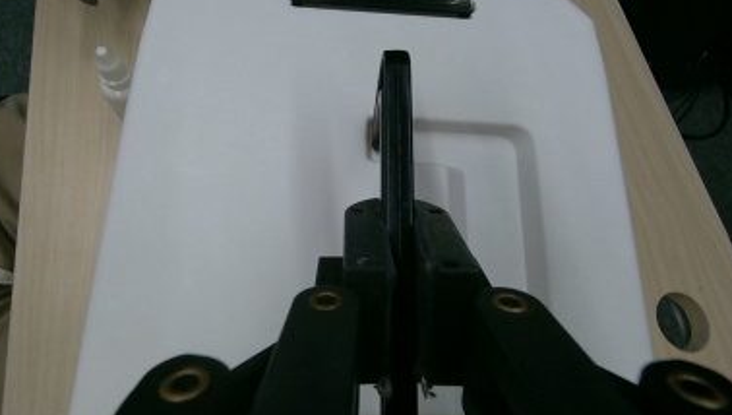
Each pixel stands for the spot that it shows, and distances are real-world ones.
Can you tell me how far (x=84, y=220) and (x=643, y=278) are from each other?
0.465 metres

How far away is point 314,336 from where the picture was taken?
0.062 m

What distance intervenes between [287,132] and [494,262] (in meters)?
0.076

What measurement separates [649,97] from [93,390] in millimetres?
528

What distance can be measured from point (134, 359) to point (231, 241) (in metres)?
0.037

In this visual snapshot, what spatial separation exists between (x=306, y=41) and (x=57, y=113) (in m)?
0.299

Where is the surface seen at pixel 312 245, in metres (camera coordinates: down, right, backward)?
(0.011, -0.015, -0.121)

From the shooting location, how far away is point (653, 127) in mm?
436

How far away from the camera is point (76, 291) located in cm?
29.5

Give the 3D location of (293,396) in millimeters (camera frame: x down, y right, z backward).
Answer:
(23, -9, -51)

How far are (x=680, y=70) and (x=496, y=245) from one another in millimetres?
1669

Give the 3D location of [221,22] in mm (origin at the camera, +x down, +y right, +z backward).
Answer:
(-65, -51, -144)

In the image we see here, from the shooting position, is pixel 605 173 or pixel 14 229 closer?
pixel 605 173

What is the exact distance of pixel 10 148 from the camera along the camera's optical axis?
38.6 centimetres

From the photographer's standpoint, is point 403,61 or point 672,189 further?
point 672,189

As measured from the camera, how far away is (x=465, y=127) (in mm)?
146

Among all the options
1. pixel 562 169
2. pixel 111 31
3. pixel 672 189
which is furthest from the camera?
pixel 672 189

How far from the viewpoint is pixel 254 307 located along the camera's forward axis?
0.110m

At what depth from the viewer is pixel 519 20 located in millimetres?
166

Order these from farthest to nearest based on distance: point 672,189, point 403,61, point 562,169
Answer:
point 672,189 → point 562,169 → point 403,61

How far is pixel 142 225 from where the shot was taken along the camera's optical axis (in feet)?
0.367

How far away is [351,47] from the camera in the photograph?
0.152 m

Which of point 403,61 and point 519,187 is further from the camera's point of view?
point 519,187
